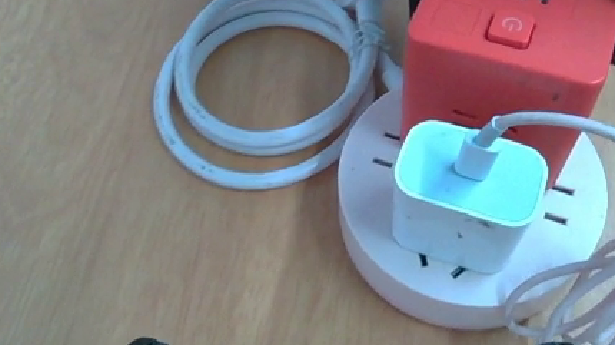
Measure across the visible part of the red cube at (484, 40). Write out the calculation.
Actual size ≈ 5.9 cm
Edge pixels: (409, 25), (610, 67)
Size in the image = sqrt((610 - 409)^2 + (67 - 25)^2) = 205 px
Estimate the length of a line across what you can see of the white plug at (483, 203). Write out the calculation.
Actual size ≈ 4.2 cm
Edge pixels: (394, 175), (537, 220)
Size in the image = sqrt((537 - 394)^2 + (220 - 175)^2) = 150 px
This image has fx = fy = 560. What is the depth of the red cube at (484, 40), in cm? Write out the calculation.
Distance = focal length * actual size / size in the image = 560 * 5.9 / 205 = 16.1 cm
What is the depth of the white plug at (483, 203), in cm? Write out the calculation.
Distance = focal length * actual size / size in the image = 560 * 4.2 / 150 = 15.7 cm
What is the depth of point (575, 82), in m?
0.156
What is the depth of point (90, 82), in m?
0.271
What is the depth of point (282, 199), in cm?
24.0
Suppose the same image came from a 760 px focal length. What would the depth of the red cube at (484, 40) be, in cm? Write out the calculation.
Distance = focal length * actual size / size in the image = 760 * 5.9 / 205 = 21.9 cm
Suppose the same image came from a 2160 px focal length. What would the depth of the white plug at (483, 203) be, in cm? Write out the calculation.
Distance = focal length * actual size / size in the image = 2160 * 4.2 / 150 = 60.5 cm
